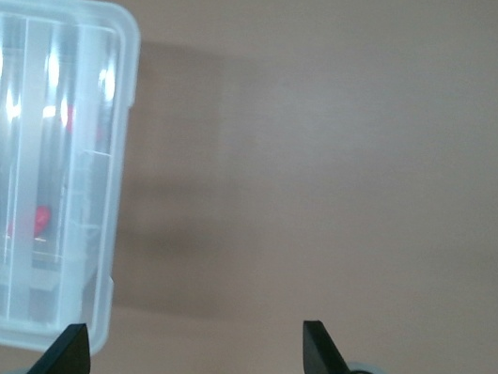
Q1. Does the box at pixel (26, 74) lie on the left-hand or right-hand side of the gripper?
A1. Left.

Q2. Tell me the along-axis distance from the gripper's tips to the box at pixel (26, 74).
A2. 24.2 centimeters.

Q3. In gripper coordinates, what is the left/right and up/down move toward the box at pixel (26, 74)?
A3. Left 19.3 centimeters and up 16.2 centimeters.

